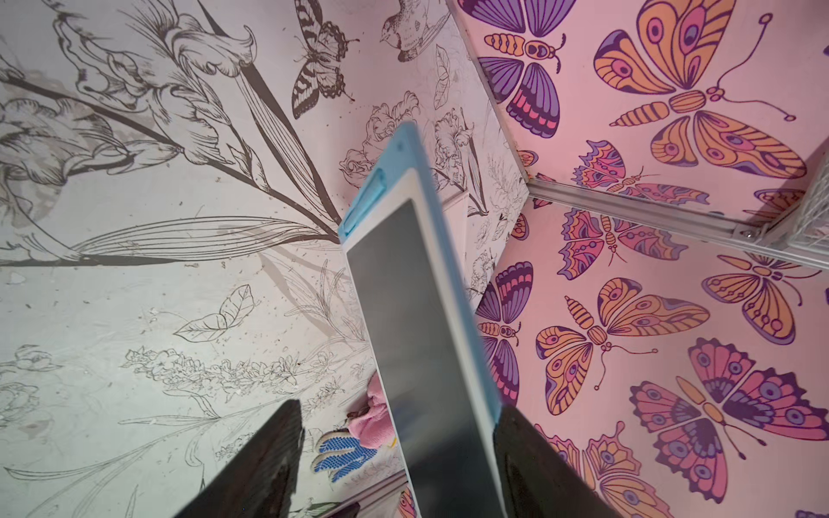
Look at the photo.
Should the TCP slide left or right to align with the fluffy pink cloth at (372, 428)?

left

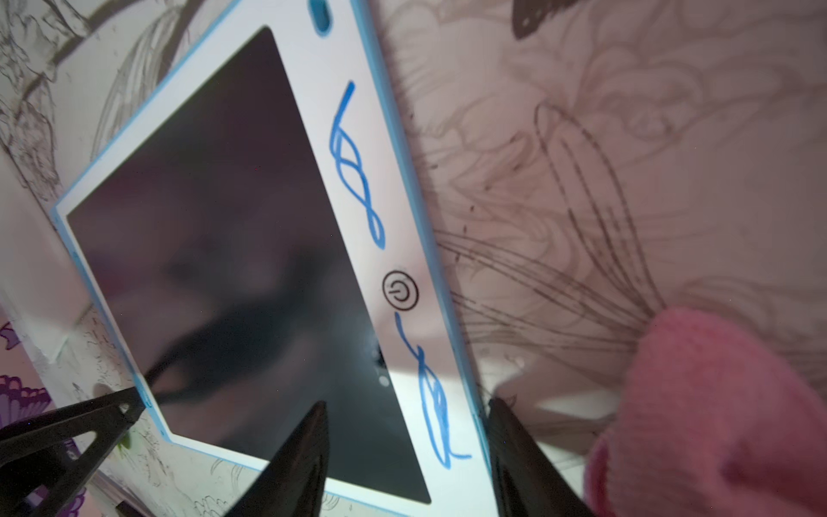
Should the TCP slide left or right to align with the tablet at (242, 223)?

left

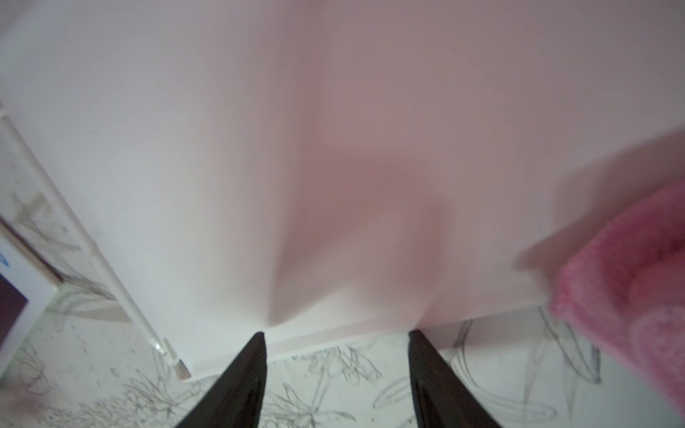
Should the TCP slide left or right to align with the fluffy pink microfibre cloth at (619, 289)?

right

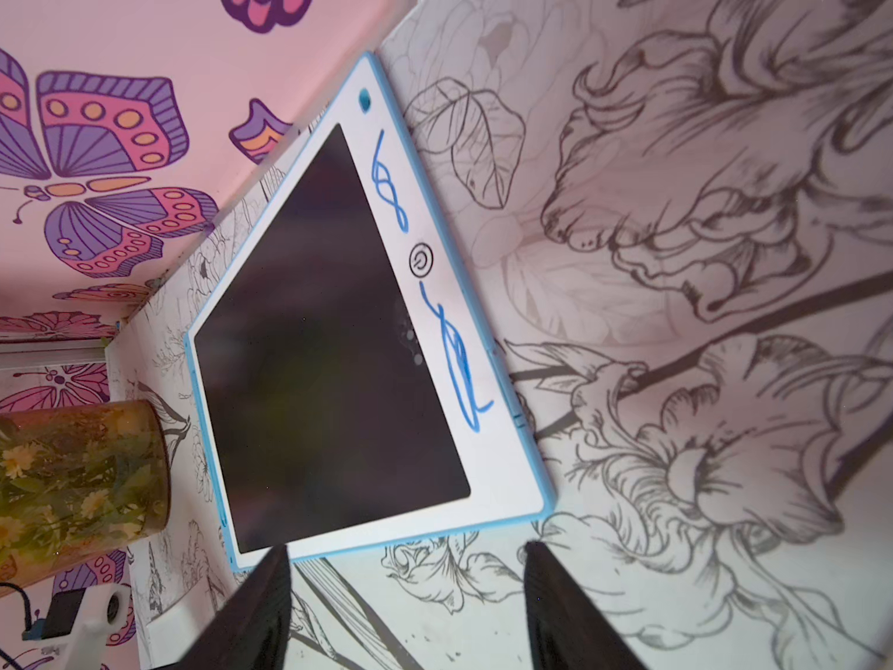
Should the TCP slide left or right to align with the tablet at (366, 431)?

left

